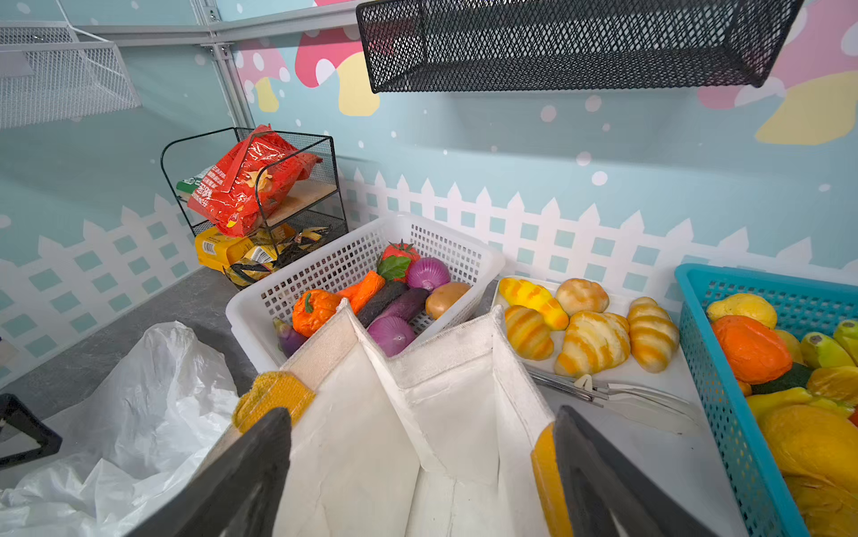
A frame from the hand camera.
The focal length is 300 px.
**Work out how much the end effector should move sideways and vertically to point at the white plastic bag at pixel x=141, y=431. In centimetres, please. Round it.**
33 cm left, 25 cm down

**In the approach direction, what's the distance between the fingertips and the white plastic bag at pixel x=141, y=431 in centimetres? Round it.**
17 cm

